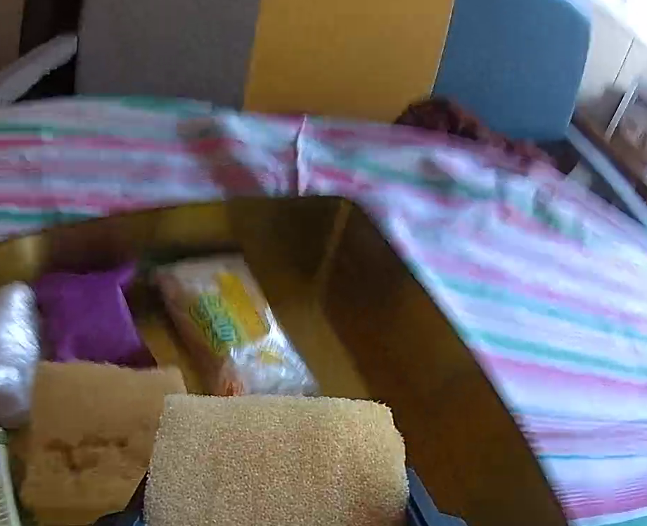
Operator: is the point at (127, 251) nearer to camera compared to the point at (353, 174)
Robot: yes
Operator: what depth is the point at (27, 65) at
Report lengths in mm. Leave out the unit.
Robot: 588
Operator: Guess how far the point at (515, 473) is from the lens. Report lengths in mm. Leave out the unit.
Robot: 150
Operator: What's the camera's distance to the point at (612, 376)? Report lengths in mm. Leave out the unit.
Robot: 284
